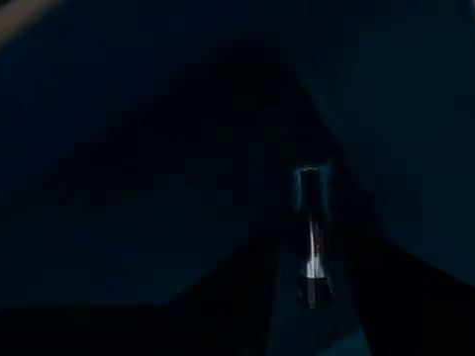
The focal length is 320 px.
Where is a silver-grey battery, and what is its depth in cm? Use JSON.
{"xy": [312, 245], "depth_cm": 10.4}
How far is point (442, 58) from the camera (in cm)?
10.3
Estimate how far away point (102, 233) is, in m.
0.107
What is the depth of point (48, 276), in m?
0.109
